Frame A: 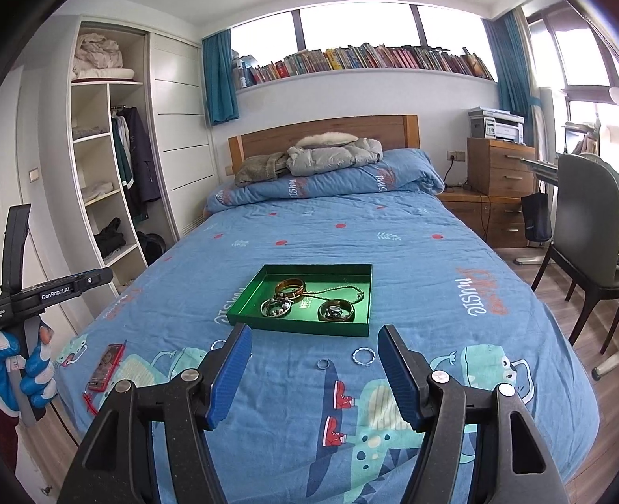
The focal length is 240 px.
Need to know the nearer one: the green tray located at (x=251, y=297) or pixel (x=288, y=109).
The green tray located at (x=251, y=297), it seems.
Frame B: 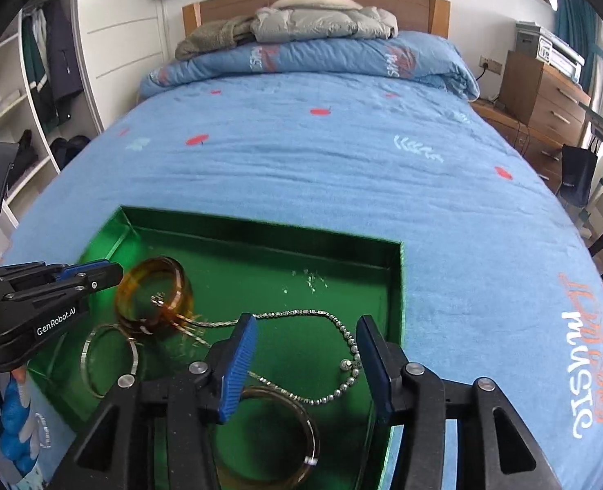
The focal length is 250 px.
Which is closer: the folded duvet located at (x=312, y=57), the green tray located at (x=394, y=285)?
The green tray is the nearer one.
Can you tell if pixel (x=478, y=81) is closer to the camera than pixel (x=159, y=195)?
nope
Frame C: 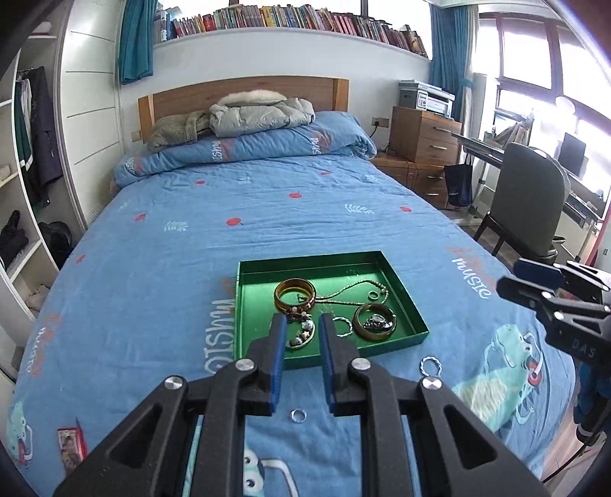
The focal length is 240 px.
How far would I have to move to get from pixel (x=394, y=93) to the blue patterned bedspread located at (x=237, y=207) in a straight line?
1.79 meters or so.
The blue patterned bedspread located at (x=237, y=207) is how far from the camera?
About 0.71 meters.
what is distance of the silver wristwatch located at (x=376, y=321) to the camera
It's roughly 0.35 meters from the lens.
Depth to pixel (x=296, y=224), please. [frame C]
Estimated at 0.63 meters.
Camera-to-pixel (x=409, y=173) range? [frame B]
That's 0.32 meters.
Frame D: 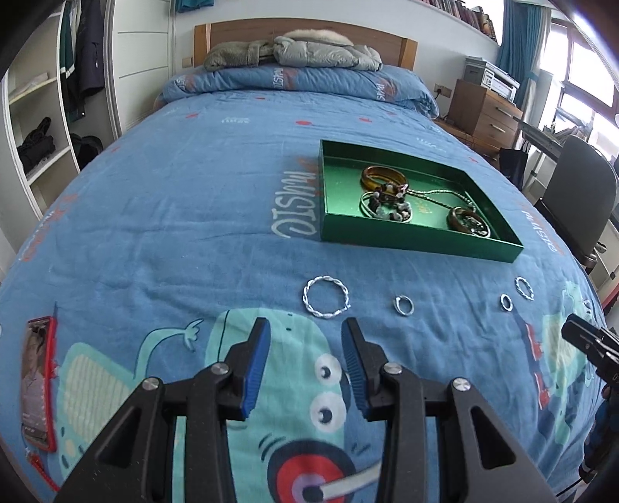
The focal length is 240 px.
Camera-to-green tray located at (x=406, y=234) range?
Its depth is about 0.23 meters.
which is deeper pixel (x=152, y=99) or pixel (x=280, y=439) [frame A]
My answer is pixel (x=152, y=99).
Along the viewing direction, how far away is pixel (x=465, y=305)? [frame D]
The depth is 0.21 meters.
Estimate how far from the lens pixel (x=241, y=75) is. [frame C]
1.25 meters.
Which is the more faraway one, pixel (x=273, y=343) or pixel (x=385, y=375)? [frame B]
That would be pixel (x=273, y=343).
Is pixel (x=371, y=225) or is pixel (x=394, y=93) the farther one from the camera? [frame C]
My answer is pixel (x=394, y=93).
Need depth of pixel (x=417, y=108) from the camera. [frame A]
The depth is 1.56 meters.
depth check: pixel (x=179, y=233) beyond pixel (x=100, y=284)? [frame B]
yep
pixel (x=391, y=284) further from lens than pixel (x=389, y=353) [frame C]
yep
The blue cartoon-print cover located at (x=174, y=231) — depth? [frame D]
Roughly 0.24 meters.
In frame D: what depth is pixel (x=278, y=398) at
0.15 meters.
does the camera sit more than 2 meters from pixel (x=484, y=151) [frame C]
nope
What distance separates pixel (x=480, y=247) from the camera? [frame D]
It's 0.24 meters away.
